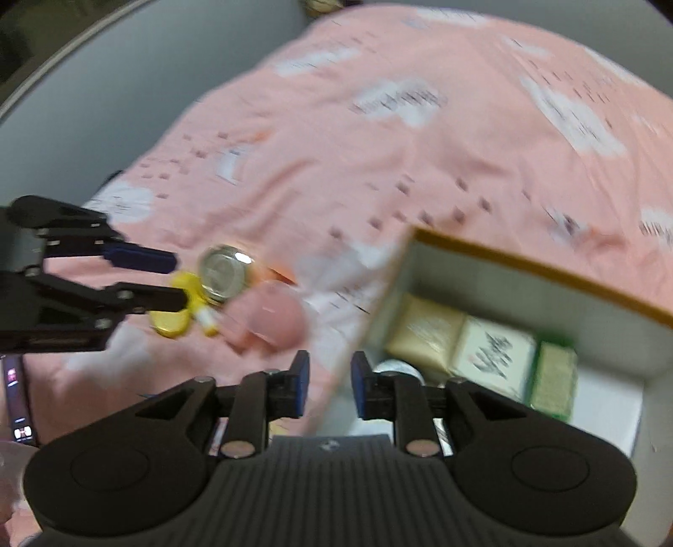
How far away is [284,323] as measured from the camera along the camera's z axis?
311 millimetres

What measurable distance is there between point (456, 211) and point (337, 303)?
16.7cm

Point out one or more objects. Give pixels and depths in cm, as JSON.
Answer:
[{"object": "box", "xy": [526, 261], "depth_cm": 19.7}]

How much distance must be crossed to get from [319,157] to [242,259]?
0.195 metres

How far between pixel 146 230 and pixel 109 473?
0.477m

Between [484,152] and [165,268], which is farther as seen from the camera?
[484,152]

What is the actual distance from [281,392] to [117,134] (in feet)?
4.920

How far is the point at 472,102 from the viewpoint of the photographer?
399mm

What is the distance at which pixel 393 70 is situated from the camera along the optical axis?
1.587 feet

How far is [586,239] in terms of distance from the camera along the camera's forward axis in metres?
0.285

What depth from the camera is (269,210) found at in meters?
0.404

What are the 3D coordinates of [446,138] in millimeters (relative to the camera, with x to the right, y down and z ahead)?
(166, -214, 406)

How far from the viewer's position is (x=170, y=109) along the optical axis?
1201 mm

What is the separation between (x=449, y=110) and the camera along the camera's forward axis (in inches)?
16.30

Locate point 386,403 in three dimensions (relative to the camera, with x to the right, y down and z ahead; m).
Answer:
(0.017, 0.038, 0.096)

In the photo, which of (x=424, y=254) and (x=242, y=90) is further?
(x=242, y=90)

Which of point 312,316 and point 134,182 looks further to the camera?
point 134,182

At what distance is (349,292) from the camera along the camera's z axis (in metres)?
0.349
